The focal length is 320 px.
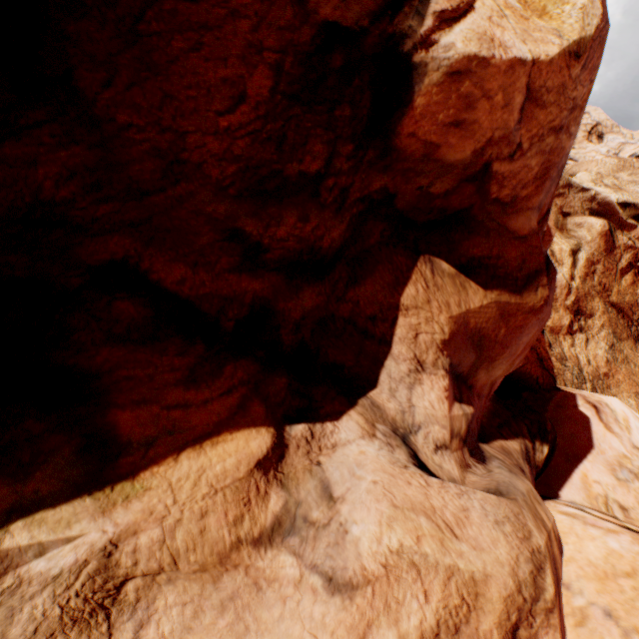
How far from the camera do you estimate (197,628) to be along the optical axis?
2.05 meters

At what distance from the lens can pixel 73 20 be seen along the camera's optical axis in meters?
2.57

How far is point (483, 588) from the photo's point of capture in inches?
97.5

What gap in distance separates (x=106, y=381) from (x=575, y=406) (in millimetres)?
12508

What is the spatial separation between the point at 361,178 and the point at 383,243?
84 cm

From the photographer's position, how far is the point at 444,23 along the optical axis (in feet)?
10.9

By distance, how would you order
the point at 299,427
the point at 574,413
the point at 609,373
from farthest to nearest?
1. the point at 609,373
2. the point at 574,413
3. the point at 299,427

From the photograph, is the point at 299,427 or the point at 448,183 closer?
the point at 299,427

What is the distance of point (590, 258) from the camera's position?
13.2 m

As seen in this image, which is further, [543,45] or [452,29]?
[543,45]

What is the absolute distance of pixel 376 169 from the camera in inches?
150

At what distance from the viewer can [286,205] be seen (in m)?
3.51

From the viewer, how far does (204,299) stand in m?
3.12

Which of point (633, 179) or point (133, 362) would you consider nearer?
point (133, 362)

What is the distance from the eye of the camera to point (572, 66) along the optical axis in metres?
4.32

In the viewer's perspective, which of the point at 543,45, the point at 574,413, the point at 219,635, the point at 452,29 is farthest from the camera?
the point at 574,413

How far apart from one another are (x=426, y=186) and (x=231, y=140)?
2352 mm

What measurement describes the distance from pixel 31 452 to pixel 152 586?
1173mm

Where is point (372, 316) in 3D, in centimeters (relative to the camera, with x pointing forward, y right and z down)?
(388, 65, -4)

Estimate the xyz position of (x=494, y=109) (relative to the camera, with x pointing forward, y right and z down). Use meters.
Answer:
(3.63, 1.99, -2.39)

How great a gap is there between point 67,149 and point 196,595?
3.58m

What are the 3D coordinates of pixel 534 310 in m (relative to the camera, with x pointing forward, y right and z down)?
(4.80, 3.23, -0.14)

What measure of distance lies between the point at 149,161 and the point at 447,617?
4.44m
